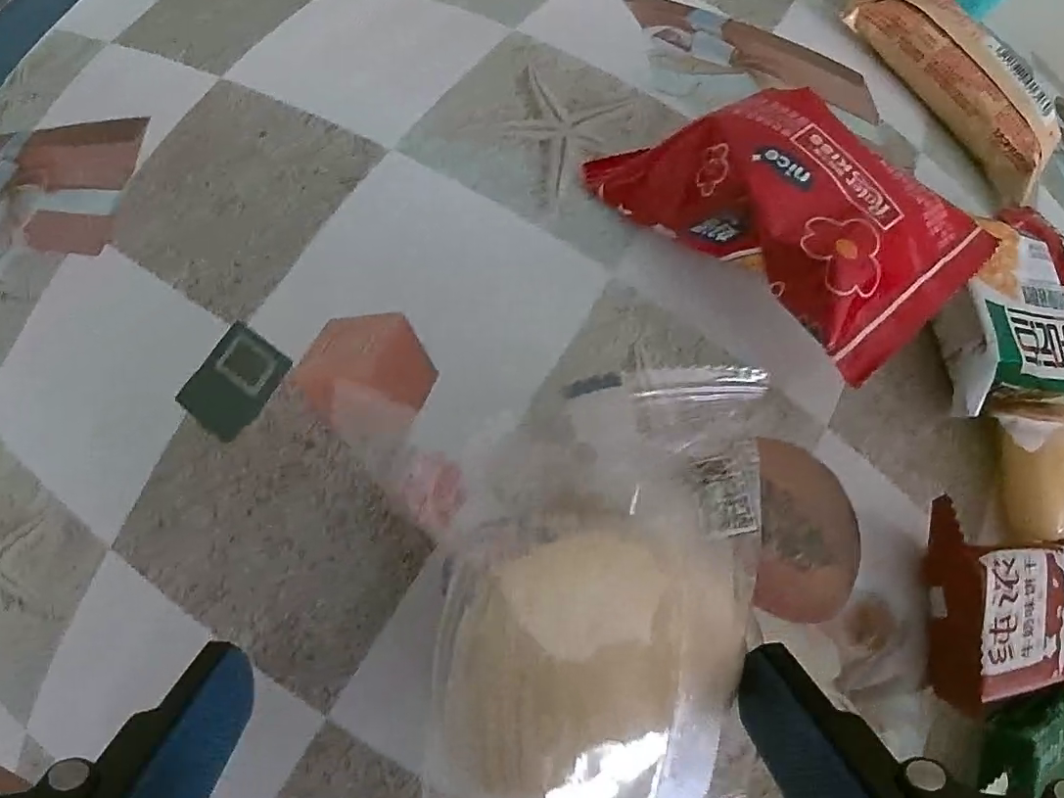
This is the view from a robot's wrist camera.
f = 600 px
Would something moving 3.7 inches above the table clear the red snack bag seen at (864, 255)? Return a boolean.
true
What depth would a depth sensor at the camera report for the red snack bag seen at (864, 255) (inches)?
3.7 inches
